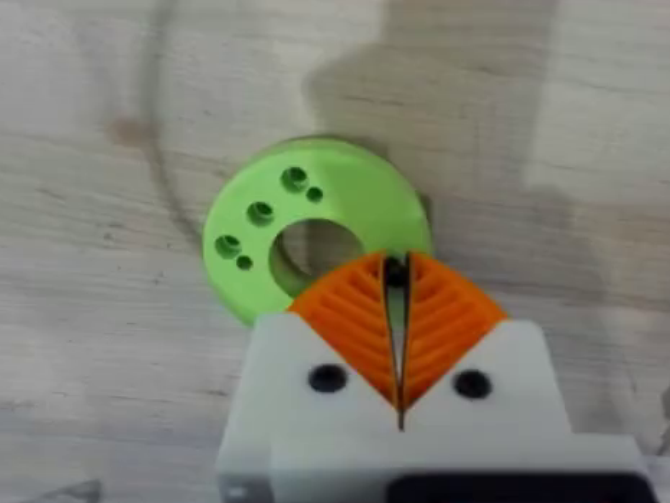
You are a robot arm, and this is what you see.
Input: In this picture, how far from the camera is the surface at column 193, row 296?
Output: 23.9 centimeters
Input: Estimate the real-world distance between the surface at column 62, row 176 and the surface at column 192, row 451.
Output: 15.2 centimeters
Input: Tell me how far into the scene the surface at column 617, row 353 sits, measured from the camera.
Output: 23.8 centimeters
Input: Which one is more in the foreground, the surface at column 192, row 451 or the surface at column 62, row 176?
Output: the surface at column 62, row 176
